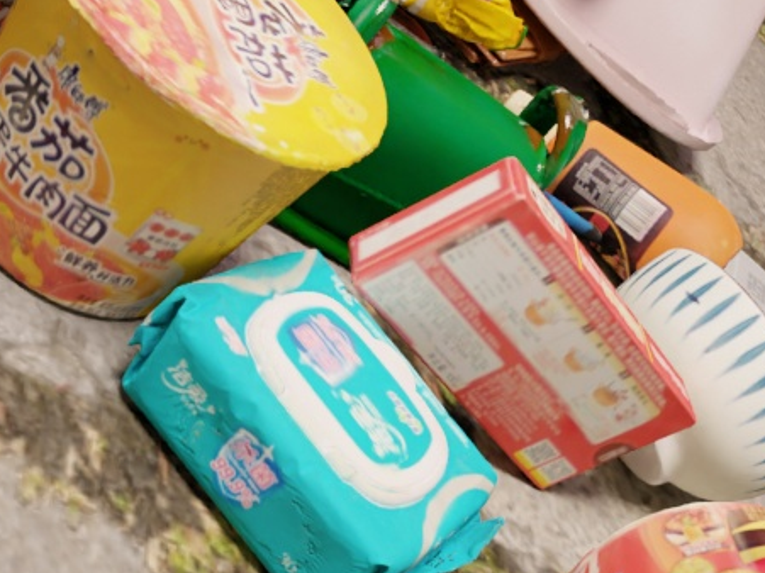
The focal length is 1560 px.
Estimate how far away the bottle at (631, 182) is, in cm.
84.5
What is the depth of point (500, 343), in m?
0.603
